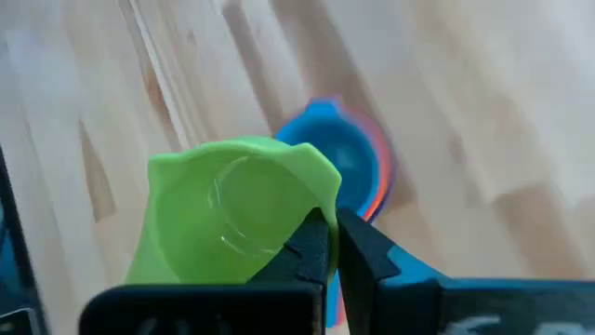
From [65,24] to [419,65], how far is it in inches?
15.26

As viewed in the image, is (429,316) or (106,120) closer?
(429,316)

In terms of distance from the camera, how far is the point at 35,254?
1.113ft

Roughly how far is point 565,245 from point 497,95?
0.113 metres

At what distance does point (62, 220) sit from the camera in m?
0.330

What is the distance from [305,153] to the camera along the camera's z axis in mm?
96

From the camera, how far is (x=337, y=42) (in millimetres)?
253

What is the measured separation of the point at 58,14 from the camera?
0.345m

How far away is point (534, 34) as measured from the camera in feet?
0.700

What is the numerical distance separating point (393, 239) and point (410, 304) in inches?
7.80

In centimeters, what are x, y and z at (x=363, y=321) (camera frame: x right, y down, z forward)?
(1.4, 3.6, 7.0)

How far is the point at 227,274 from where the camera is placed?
0.119 m

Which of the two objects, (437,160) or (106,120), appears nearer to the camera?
(437,160)

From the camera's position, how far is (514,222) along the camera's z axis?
0.695 feet

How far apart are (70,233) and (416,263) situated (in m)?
0.386

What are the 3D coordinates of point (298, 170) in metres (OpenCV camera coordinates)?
(-0.001, 0.001, 0.100)

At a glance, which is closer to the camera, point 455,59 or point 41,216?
point 455,59
